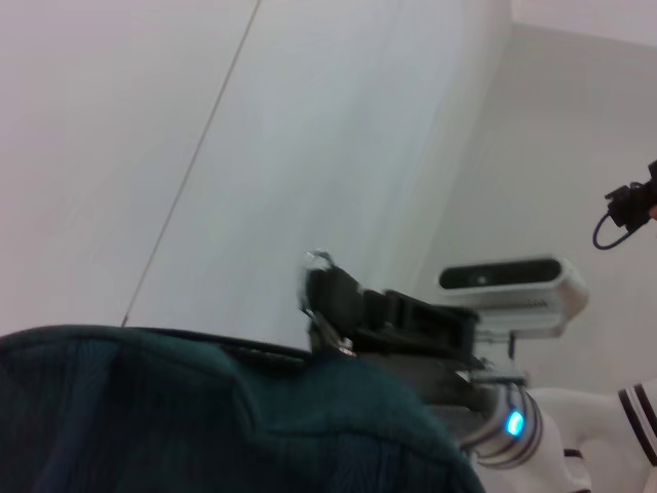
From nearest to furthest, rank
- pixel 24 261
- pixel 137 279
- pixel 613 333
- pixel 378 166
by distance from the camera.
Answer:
1. pixel 24 261
2. pixel 137 279
3. pixel 378 166
4. pixel 613 333

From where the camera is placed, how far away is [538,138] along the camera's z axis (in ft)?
5.051

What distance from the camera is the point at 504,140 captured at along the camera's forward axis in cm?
155.8

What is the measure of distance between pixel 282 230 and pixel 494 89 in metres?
0.933

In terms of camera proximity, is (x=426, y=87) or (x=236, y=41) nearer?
(x=236, y=41)

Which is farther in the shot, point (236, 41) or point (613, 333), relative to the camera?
point (613, 333)

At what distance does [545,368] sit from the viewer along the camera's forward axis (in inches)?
57.46

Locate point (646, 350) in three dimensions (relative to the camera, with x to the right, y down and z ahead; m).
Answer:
(0.721, 0.226, 1.406)

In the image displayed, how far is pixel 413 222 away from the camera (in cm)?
140.0

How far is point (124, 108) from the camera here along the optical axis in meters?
0.552

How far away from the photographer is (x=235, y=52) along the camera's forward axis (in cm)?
66.0

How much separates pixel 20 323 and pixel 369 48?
622mm

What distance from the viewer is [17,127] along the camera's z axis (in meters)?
0.468

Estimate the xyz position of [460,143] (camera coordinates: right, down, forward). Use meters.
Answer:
(0.333, -0.255, 1.509)

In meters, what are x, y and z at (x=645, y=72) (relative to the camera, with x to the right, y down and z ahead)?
(0.770, -0.422, 1.504)

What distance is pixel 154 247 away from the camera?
65.1 centimetres

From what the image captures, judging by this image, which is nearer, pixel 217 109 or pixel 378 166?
pixel 217 109

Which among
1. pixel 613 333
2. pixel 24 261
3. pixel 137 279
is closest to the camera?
pixel 24 261

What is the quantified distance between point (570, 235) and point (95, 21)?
1.257 m

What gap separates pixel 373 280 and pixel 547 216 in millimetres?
503

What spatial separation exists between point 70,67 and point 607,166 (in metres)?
1.322

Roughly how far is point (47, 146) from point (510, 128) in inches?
50.47

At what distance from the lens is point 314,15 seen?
0.768 metres
